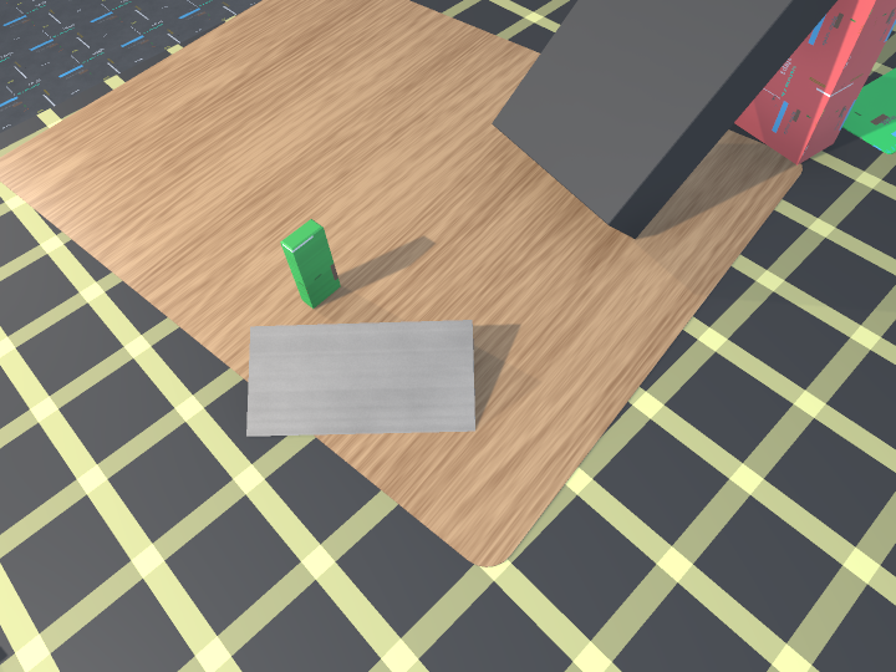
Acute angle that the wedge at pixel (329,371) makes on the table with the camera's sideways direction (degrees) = 0°
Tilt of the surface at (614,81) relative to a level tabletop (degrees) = 43°
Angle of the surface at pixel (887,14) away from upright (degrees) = 0°
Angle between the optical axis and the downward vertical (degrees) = 35°
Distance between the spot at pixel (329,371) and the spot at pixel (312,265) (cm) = 6.0 centimetres
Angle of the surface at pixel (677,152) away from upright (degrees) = 1°
